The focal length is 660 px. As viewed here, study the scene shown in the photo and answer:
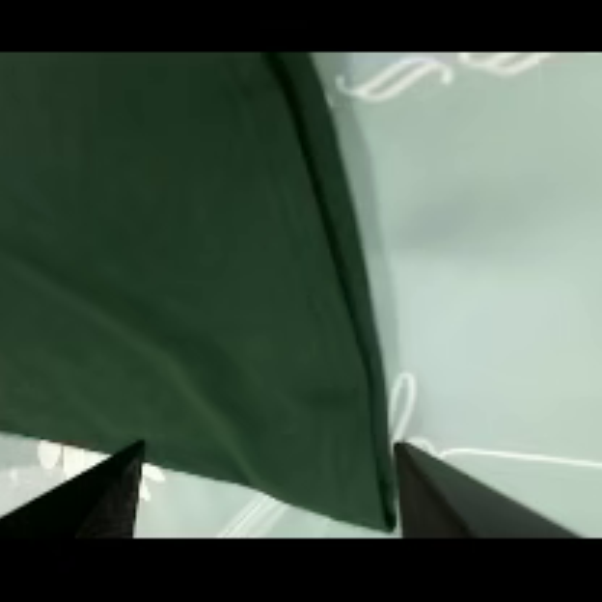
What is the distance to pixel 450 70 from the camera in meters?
0.184

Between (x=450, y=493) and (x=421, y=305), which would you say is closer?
(x=450, y=493)

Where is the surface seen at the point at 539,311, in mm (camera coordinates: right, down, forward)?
(69, 3, 196)

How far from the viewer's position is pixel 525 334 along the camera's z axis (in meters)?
0.201

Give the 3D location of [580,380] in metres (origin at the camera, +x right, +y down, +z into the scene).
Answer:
(0.081, 0.023, 0.197)

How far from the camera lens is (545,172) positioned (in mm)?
181

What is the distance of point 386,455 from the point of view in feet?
0.816

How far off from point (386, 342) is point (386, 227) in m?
0.042

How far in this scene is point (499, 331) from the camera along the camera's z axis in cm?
20.5

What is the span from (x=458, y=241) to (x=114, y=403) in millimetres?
193

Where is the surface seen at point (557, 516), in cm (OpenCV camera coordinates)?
(8.5, 7.1, 22.2)

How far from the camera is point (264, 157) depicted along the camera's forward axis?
0.715ft

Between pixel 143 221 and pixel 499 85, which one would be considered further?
pixel 143 221

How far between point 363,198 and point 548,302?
0.063 m

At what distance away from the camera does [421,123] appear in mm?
193

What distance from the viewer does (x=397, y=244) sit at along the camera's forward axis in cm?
21.1

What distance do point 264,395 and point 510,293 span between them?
0.111 m

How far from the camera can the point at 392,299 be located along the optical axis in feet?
0.722

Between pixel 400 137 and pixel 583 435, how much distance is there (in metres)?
0.105
